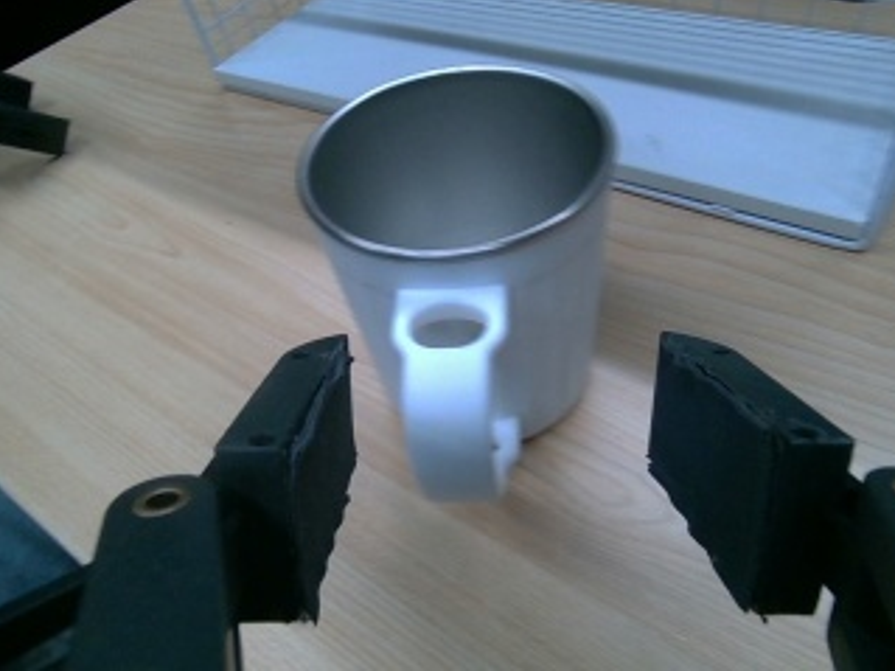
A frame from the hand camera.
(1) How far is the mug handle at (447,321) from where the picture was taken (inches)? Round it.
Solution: 6
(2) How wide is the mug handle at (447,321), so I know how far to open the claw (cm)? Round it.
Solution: 2
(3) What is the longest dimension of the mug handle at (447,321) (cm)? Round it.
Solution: 5
